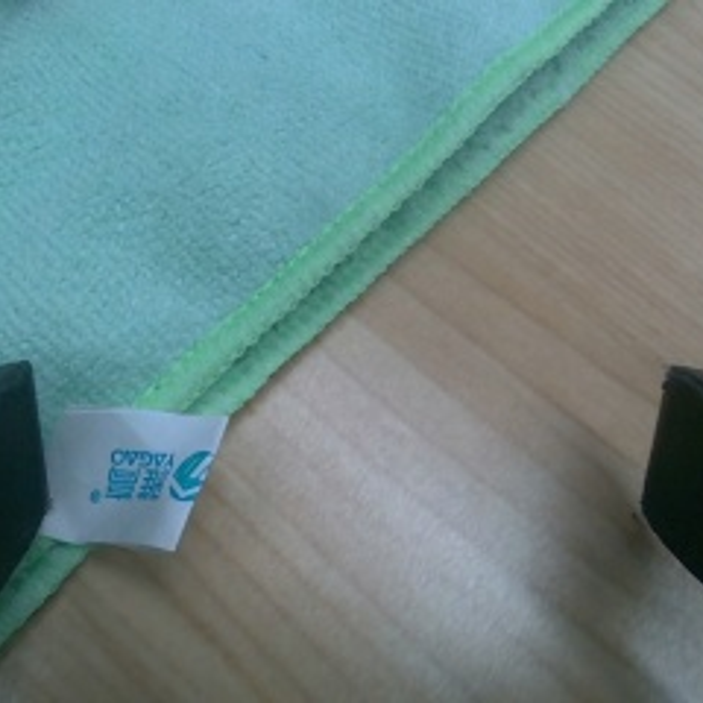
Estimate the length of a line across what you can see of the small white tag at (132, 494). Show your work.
True span ≈ 2.0 cm
Endpoints: (129, 547), (139, 412)
Span in pixels = √((139 - 129)² + (547 - 412)²) = 135 px
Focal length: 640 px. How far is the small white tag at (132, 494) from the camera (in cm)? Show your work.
Depth = focal length · true span / span in pixels = 640 · 2.0 / 135 = 9.5 cm
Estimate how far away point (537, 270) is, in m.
0.12
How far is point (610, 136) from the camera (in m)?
0.13
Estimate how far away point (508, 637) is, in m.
0.09
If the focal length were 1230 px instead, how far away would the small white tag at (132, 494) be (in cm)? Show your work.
Depth = focal length · true span / span in pixels = 1230 · 2.0 / 135 = 18.2 cm
